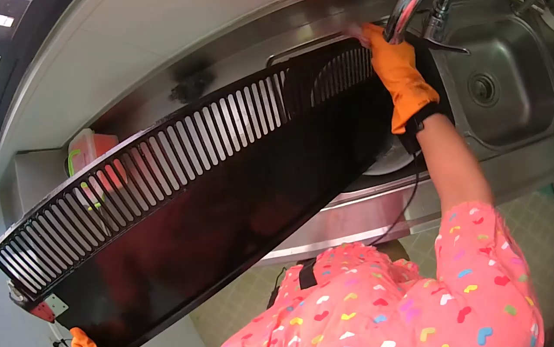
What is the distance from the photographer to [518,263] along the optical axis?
0.158m

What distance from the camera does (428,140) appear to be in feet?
1.154

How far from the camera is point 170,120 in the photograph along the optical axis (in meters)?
0.307

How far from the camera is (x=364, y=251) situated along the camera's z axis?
1.691ft

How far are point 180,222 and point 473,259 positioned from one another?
1.591 ft

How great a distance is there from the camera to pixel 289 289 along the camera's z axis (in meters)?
0.476

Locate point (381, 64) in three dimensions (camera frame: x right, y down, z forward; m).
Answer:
(0.173, -0.183, 0.394)

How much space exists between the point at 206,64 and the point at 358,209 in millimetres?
491

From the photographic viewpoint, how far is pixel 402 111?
0.376m

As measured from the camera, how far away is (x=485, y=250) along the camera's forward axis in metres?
0.189

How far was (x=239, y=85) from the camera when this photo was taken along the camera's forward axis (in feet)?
1.139

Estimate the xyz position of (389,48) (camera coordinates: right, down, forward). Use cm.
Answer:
(18.4, -20.7, 37.8)

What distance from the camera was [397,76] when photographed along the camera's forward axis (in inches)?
14.89

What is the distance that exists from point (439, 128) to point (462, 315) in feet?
0.896

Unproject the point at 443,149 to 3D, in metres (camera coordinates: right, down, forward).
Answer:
(0.234, -0.033, 0.322)
